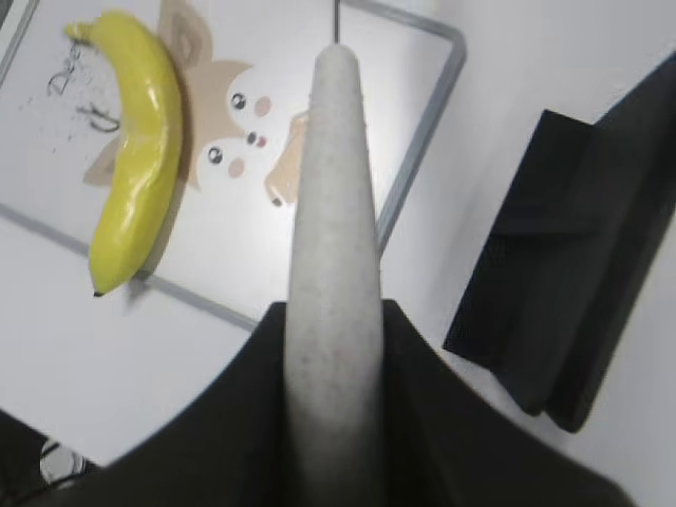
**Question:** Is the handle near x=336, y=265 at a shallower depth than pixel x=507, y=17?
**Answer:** Yes.

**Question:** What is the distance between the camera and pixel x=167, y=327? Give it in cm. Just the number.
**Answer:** 34.4

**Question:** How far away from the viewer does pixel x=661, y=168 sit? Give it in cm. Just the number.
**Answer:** 18.3

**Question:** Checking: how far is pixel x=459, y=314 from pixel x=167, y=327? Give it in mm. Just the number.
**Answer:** 189

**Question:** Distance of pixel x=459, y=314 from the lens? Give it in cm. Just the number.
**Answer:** 30.9

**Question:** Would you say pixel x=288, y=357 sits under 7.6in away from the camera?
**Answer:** Yes.

